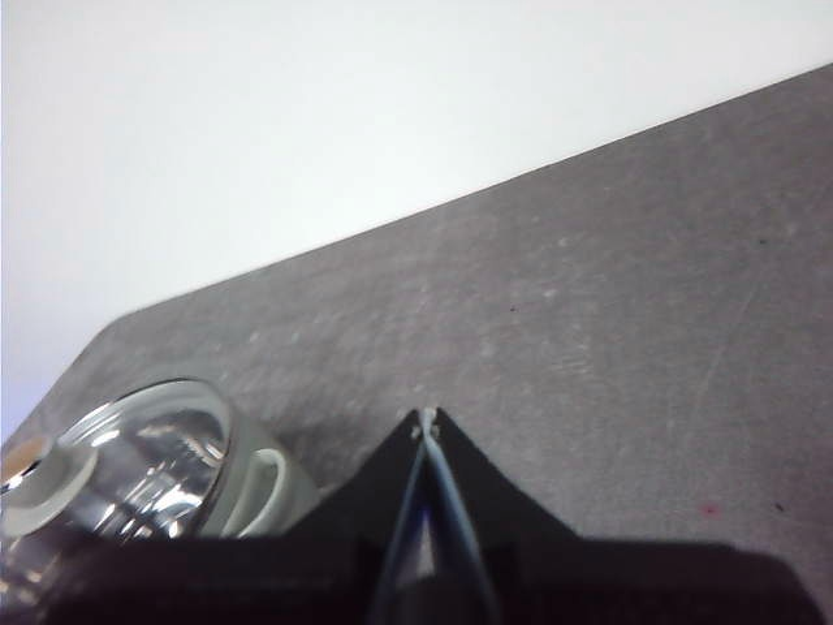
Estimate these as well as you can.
<question>you need to point at the lid at pixel (132, 472) - up or down in your camera picture?
A) up
B) down</question>
<answer>B) down</answer>
<question>Is the lid at pixel (132, 472) leftwards compared to the claw?
A) Yes
B) No</question>
<answer>A) Yes</answer>
<question>Along the approach axis only, how far from the fingertips to the lid at pixel (132, 472)?
A) 17 inches
B) 8 inches
C) 11 inches</question>
<answer>C) 11 inches</answer>
